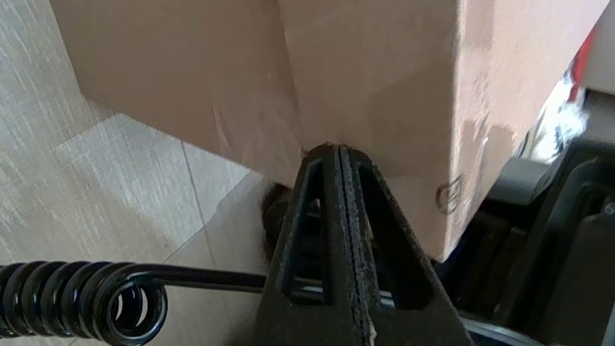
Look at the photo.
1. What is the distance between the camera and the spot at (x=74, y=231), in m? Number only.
0.248
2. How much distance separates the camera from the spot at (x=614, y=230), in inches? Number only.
11.1
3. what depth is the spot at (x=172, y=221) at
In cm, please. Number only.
30.9
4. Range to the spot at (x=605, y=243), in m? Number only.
0.277
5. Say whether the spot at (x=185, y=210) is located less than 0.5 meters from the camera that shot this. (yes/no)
Yes
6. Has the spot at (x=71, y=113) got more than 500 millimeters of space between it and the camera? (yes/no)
No
